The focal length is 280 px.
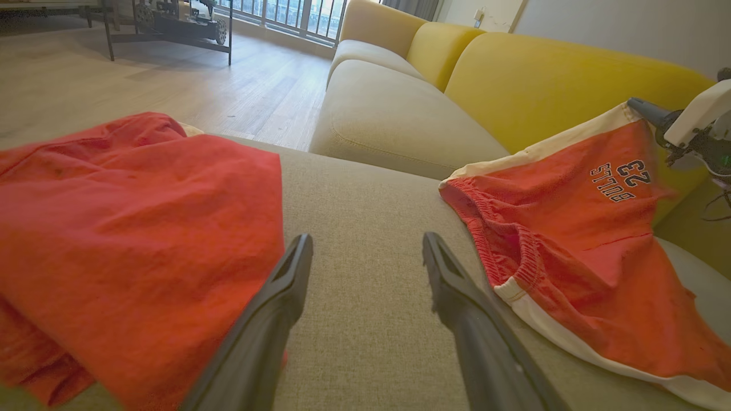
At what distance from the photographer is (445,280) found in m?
0.081

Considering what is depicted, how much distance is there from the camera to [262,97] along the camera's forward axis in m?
1.519

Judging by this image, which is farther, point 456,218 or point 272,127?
point 272,127

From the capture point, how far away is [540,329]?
219 mm

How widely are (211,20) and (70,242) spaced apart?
2556 millimetres

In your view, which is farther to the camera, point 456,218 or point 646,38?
point 646,38

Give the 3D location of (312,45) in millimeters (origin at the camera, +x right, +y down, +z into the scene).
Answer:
(-529, -1588, 2919)

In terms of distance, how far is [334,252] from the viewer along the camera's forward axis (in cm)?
23.9

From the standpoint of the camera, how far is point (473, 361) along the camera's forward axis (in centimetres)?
6.5

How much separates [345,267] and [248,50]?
8.606ft

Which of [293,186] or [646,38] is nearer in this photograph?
[293,186]

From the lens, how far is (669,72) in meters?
0.517

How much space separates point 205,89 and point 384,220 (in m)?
1.496

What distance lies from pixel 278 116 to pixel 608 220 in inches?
52.96

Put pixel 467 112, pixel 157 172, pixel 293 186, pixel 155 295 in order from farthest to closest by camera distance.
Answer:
pixel 467 112, pixel 293 186, pixel 157 172, pixel 155 295

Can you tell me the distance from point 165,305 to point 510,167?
14.69 inches

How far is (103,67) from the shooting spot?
130.9cm

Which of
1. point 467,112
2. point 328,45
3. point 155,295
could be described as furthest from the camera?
point 328,45

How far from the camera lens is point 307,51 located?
2947 mm

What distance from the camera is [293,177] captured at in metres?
0.324

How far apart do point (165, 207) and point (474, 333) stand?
0.565ft

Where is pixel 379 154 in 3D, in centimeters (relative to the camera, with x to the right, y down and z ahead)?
(3.5, -9.2, 60.5)

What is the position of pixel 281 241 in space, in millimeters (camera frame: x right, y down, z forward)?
(-55, 30, 188)
